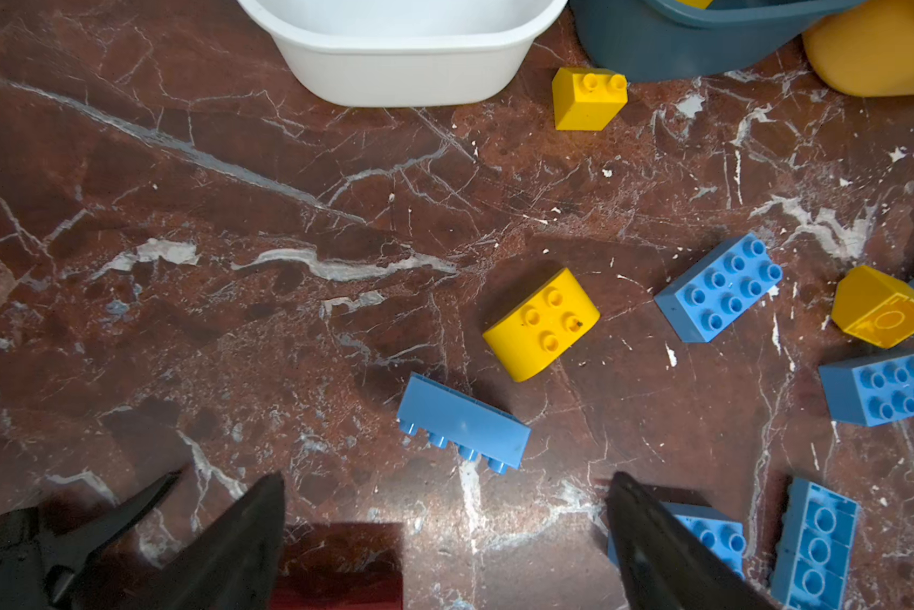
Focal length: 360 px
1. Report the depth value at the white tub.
6.2 inches
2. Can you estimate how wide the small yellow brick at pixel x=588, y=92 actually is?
1.7 inches
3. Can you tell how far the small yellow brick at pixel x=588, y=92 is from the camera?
8.0 inches
